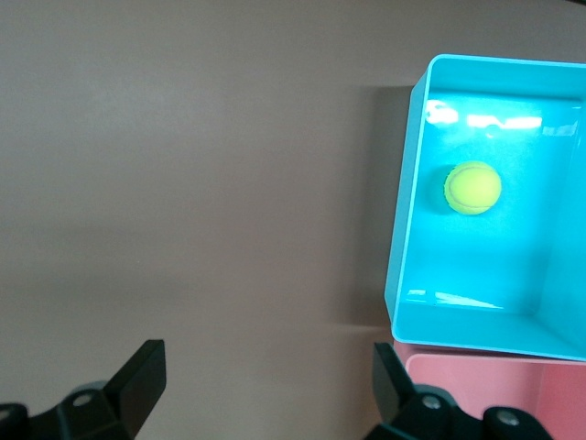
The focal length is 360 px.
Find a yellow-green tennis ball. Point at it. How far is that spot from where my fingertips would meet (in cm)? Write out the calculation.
Where the fingertips would meet: at (271, 350), depth ≈ 16.4 cm
Yellow-green tennis ball: at (473, 188), depth ≈ 41.5 cm
Forward = object depth - fingertip depth = 41.5 - 16.4 = 25.1 cm
Right of the fingertips ≈ 22.1 cm
Down from the fingertips ≈ -9.9 cm
Straight-line distance = √(forward² + right² + down²) = √(25.1² + 22.1² + (-9.9)²) = 34.9 cm
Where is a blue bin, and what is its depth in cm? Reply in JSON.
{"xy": [403, 248], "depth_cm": 39.5}
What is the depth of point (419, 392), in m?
0.112
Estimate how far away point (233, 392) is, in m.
0.533
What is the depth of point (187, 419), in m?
0.544
